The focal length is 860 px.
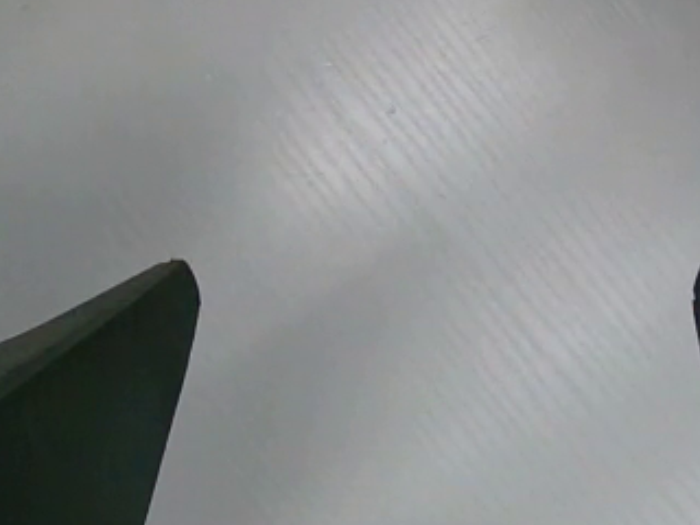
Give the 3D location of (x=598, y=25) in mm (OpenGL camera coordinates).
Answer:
(91, 87, -302)

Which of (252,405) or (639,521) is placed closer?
(252,405)

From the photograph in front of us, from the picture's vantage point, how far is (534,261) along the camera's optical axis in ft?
1.001

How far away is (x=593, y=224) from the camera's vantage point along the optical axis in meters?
0.307

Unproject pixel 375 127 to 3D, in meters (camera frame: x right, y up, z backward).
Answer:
(0.009, 0.046, -0.293)

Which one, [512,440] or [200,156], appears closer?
[200,156]

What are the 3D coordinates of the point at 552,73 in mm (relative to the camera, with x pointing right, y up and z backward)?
(73, 68, -301)

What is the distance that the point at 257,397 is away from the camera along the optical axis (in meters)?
0.295

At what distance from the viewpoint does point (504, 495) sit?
12.22 inches

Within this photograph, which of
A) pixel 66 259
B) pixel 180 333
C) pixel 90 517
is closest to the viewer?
pixel 90 517

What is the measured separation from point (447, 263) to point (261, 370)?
0.238ft

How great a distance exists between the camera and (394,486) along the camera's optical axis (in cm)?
30.4

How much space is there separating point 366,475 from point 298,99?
0.427ft

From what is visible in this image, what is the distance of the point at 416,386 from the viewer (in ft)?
0.993

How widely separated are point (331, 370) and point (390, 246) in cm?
4.7

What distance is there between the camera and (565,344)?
30.9cm

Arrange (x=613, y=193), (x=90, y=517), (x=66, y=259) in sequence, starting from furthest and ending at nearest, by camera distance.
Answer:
(x=613, y=193)
(x=66, y=259)
(x=90, y=517)

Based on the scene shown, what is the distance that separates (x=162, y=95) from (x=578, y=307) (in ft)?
0.532

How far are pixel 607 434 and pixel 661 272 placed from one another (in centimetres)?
6.3

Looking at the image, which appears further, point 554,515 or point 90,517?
point 554,515

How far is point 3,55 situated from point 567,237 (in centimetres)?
19.7

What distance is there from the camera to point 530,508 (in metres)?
0.312

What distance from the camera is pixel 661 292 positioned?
0.313 m
